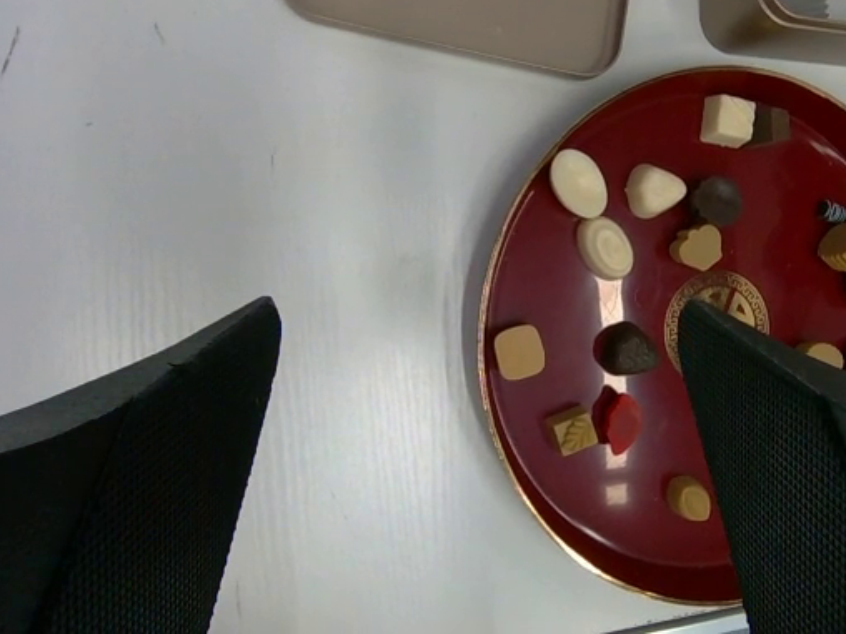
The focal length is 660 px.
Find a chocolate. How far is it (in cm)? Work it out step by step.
Pixel: (715, 200)
Endpoints: (700, 183), (736, 218)
Size in the image = √((736 − 700)² + (218 − 183)²) = 50 px
Actual size ≈ 2.9 cm
Distance = focal length × actual size / size in the image = 660 × 2.9 / 50 = 38.3 cm
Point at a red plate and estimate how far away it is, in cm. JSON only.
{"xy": [597, 500], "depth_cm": 36.4}
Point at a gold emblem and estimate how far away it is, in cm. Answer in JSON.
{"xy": [730, 292], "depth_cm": 38.7}
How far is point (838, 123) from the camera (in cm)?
38.9
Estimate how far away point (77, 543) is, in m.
0.075
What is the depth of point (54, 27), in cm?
30.6
